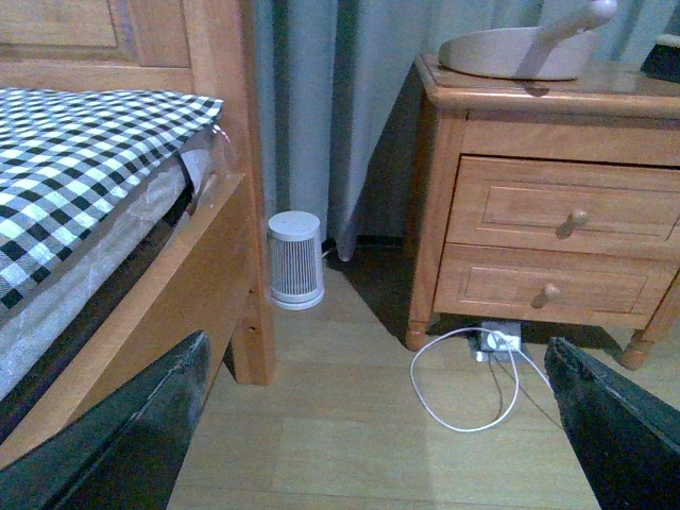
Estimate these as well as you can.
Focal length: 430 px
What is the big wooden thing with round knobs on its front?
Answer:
It is a wooden chest of drawers.
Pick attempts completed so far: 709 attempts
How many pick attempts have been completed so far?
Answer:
709 attempts
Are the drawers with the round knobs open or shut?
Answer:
They are shut.
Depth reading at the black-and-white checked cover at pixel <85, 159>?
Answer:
0.28 m.
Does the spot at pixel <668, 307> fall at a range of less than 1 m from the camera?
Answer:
Yes.
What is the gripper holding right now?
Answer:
Nothing.
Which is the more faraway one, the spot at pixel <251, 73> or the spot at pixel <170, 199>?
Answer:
The spot at pixel <251, 73>.
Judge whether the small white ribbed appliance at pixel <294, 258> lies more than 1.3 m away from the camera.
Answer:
No.
